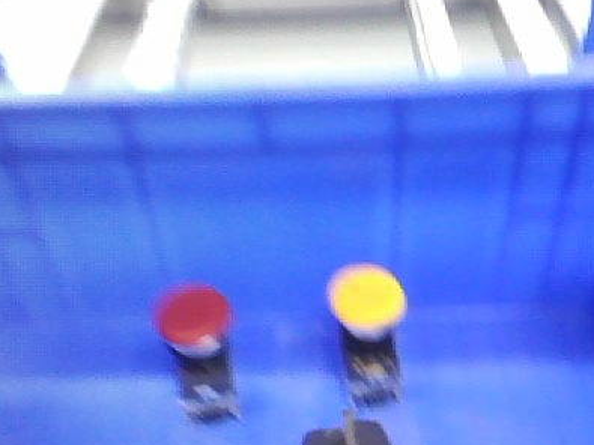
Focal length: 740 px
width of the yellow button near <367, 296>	39 millimeters
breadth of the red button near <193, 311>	37 millimeters
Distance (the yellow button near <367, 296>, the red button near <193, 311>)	89 millimeters
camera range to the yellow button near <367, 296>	380 millimeters
